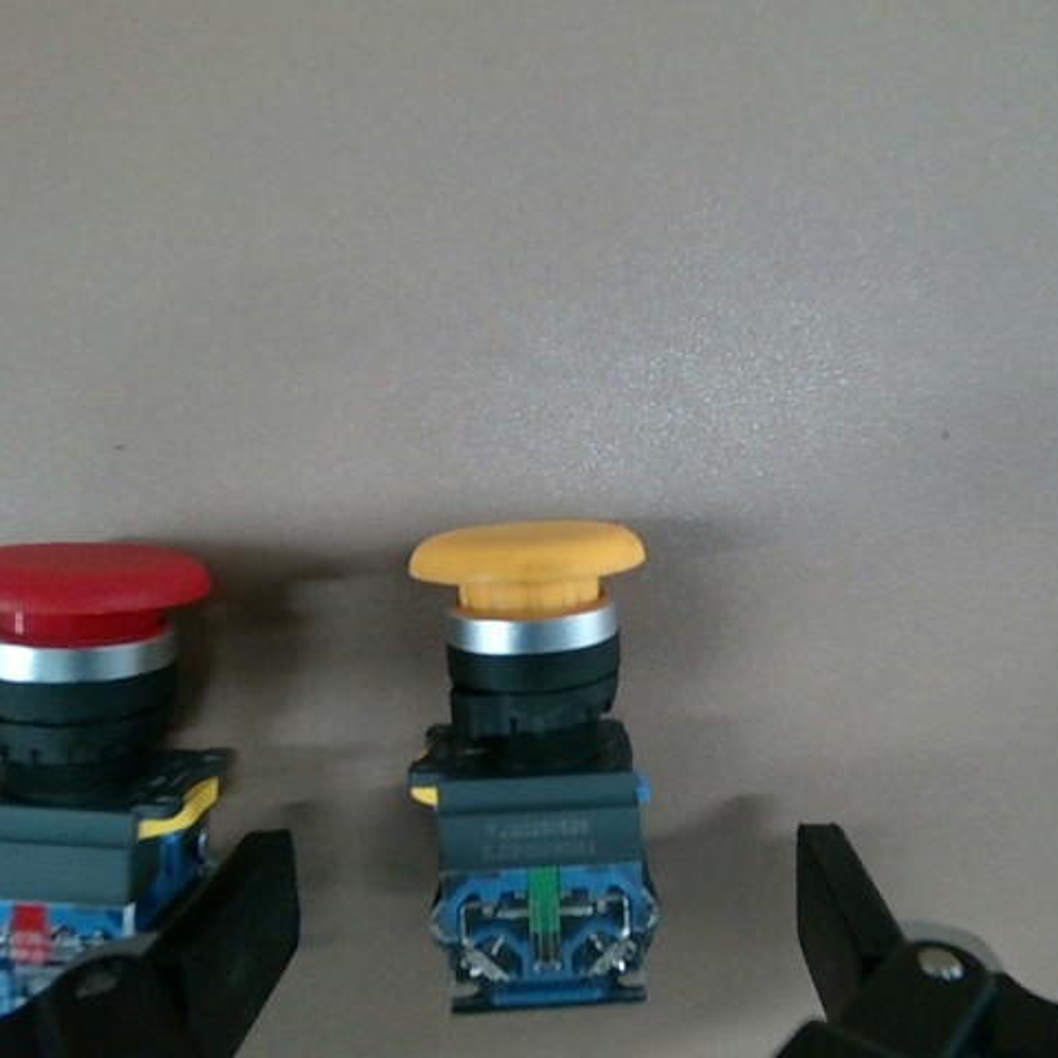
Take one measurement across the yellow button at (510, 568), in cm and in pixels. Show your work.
True size ≈ 3.7 cm
Edges: (411, 568), (627, 568)
Size in the image = 627 − 411 = 216 px
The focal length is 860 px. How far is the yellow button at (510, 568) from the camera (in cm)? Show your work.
Depth = focal length × true size / size in the image = 860 × 3.7 / 216 = 14.7 cm
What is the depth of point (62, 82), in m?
0.154
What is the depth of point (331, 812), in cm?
16.5
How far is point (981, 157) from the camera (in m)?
0.165
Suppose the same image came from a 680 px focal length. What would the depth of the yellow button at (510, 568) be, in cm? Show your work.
Depth = focal length × true size / size in the image = 680 × 3.7 / 216 = 11.6 cm
